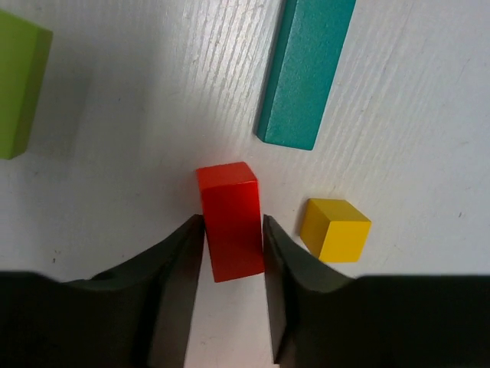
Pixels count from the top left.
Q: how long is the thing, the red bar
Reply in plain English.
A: 5.3 cm end to end.
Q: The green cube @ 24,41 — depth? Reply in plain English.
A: It's about 10.2 cm away.
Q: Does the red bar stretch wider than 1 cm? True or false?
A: True
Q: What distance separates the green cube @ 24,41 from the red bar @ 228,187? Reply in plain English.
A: Just about 8.8 cm.
